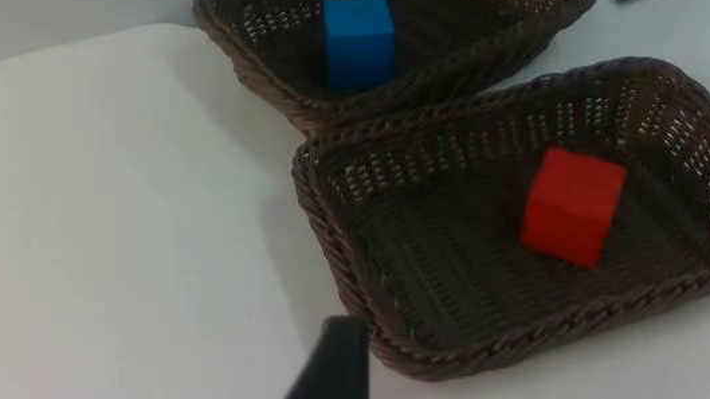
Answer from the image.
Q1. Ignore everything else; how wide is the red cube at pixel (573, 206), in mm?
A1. 49 millimetres

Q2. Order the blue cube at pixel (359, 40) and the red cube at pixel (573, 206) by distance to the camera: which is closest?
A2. The red cube

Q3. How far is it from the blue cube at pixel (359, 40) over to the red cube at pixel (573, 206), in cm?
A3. 20.9 centimetres

